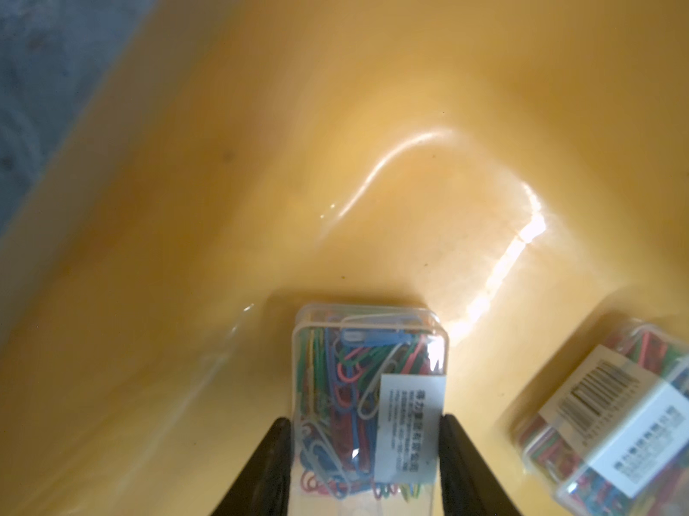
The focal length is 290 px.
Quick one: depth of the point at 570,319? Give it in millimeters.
Its depth is about 99 millimeters.
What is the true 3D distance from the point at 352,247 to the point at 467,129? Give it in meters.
It's about 0.051 meters.
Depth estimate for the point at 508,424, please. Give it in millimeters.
It's about 110 millimeters away.
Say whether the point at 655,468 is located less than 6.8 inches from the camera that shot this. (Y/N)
Y
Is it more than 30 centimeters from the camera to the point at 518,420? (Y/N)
N
